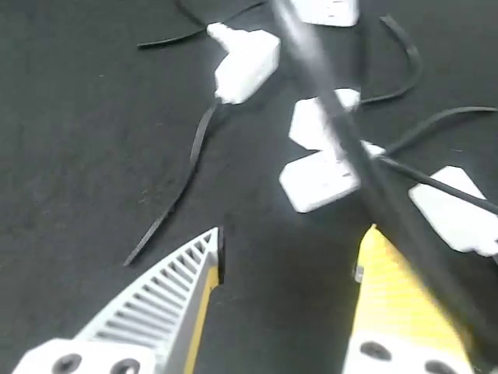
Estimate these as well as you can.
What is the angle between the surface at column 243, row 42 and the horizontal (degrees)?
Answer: ~32 deg.
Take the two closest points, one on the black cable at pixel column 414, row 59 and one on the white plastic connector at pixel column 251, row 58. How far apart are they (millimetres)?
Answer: ~70 mm.
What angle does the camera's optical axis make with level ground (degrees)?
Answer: ~66 deg.
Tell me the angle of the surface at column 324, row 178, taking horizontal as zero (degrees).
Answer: ~22 deg.
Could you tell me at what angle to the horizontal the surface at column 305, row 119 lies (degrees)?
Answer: ~48 deg.
